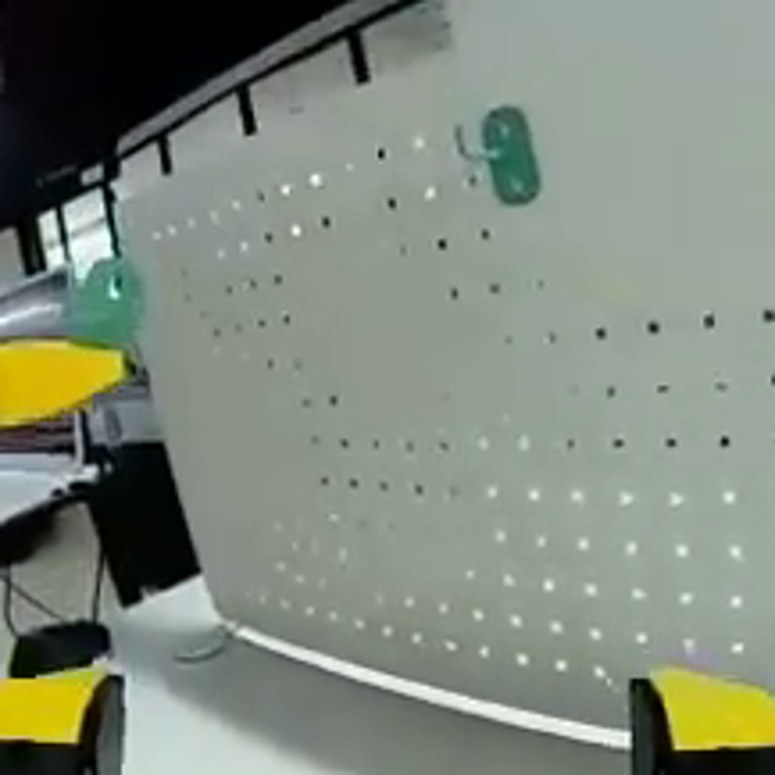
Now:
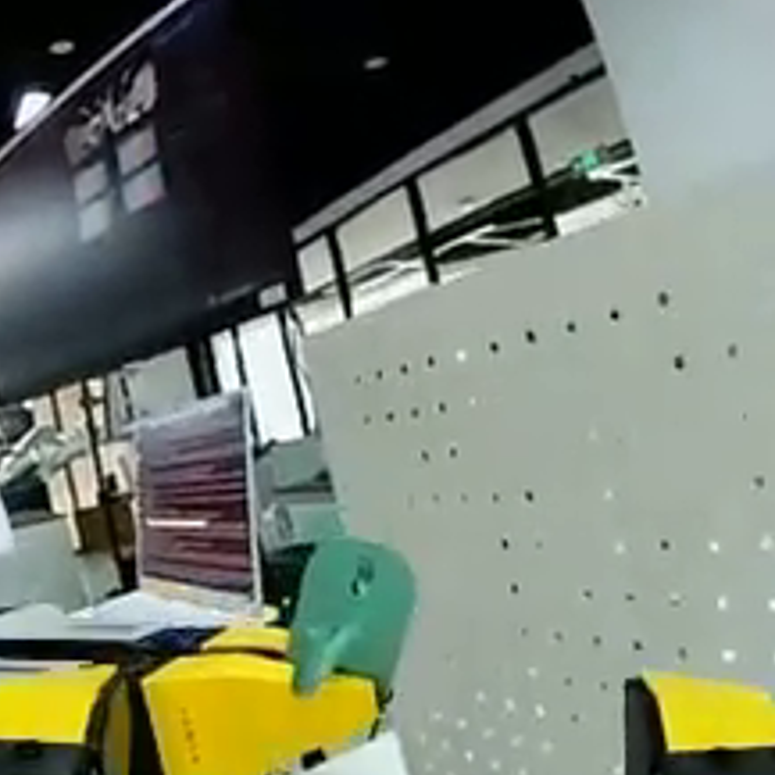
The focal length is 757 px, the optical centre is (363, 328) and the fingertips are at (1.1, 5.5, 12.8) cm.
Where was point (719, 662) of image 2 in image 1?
[487, 501]
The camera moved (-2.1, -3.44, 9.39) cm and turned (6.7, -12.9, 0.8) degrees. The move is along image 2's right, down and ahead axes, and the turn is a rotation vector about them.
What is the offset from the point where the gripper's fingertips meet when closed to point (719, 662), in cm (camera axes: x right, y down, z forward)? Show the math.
Same point in image 1: (487, 501)
Lens distortion: too large to triangulate
Estimated depth ≈ 27.9 cm
Right of the camera ≈ 15.4 cm
Down from the camera ≈ 14.5 cm
From the fingertips = (right, down, depth) − fingertips = (15.4, 14.5, 27.9) − (1.1, 5.5, 12.8) = (14.3, 9.0, 15.1) cm
Between the fingers? no
